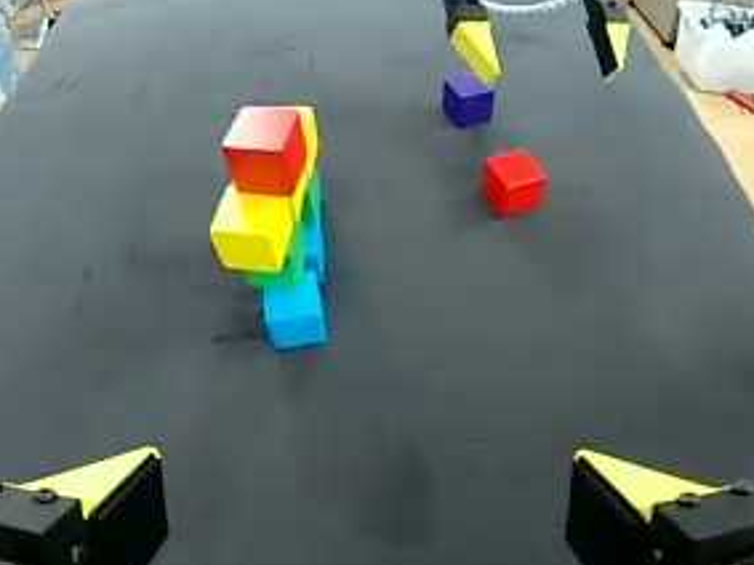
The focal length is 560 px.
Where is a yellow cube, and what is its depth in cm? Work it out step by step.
Pixel: (251, 227)
Edges: (243, 269), (259, 196)
Size in pixels = √((259 − 243)² + (269 − 196)²) = 75 px
Physical size ≈ 3.6 cm
Distance from the camera = focal length × physical size ÷ size in pixels = 560 × 3.6 ÷ 75 = 26.9 cm
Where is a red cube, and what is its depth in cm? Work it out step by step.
Pixel: (265, 147)
Edges: (265, 107), (265, 193)
Size in pixels = 193 − 107 = 86 px
Physical size ≈ 4.1 cm
Distance from the camera = focal length × physical size ÷ size in pixels = 560 × 4.1 ÷ 86 = 26.7 cm
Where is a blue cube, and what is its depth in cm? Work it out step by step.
Pixel: (294, 310)
Edges: (289, 283), (299, 346)
Size in pixels = √((299 − 289)² + (346 − 283)²) = 64 px
Physical size ≈ 3.6 cm
Distance from the camera = focal length × physical size ÷ size in pixels = 560 × 3.6 ÷ 64 = 31.5 cm
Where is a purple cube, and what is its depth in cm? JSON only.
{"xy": [464, 94], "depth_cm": 40.1}
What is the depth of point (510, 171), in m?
0.350
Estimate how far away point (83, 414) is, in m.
0.292
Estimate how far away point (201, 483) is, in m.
0.267
